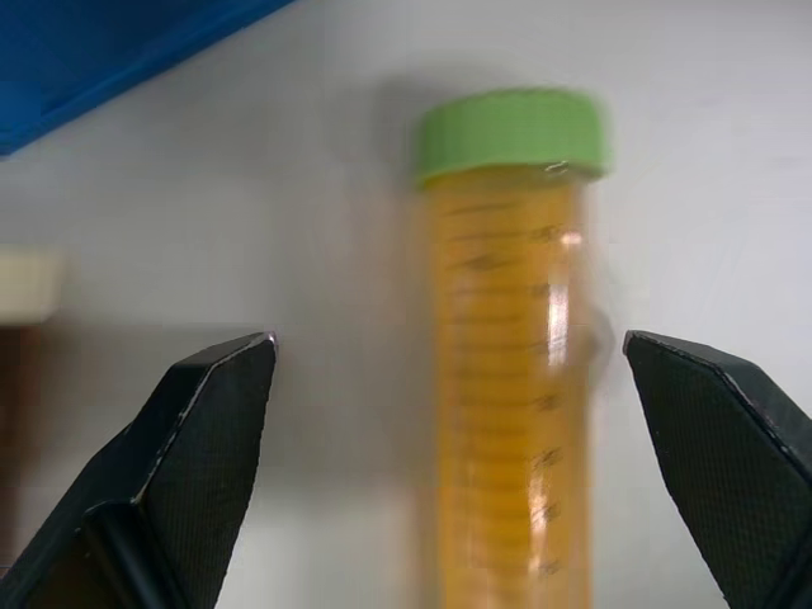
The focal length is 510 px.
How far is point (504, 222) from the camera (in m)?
0.088
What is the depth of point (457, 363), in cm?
9.4
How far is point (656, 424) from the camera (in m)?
0.088
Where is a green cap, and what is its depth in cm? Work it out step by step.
Location: (514, 126)
Edges: (417, 138), (602, 130)
Size in the image = sqrt((602 - 417)^2 + (138 - 130)^2) = 185 px
True size ≈ 3.2 cm
Depth = focal length * true size / size in the image = 510 * 3.2 / 185 = 8.8 cm
